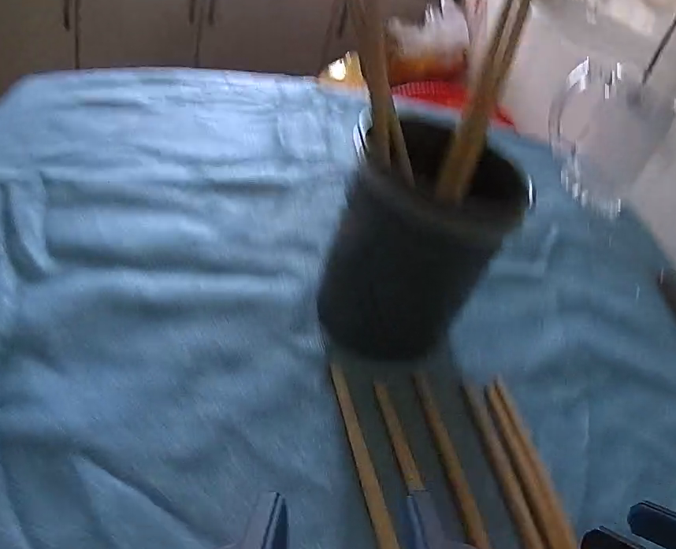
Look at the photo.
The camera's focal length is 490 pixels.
Find the real distance, not the image one, between the spot at (18, 210) and the spot at (131, 61). Measure in centimetres. Roughly is fine. Reply in plain English.
As the crow flies, the spot at (18, 210) to the spot at (131, 61) is 124 centimeters.
Calculate the distance from the spot at (262, 353) to the spot at (497, 302). Measure in centimetres. Roughly is fine. Reply in plain English.
Between the spot at (262, 353) and the spot at (497, 302), the distance is 16 centimeters.
Report the point-to-point distance between the spot at (440, 83) and the spot at (640, 409). Measure in centimetres. Roughly is fine. Reply in plain English.
The spot at (440, 83) and the spot at (640, 409) are 114 centimeters apart.
Camera-to-spot at (497, 302) range (centimetres)? Roughly is fine. Reply in plain English.
The z-distance from the camera to the spot at (497, 302) is 30 centimeters.
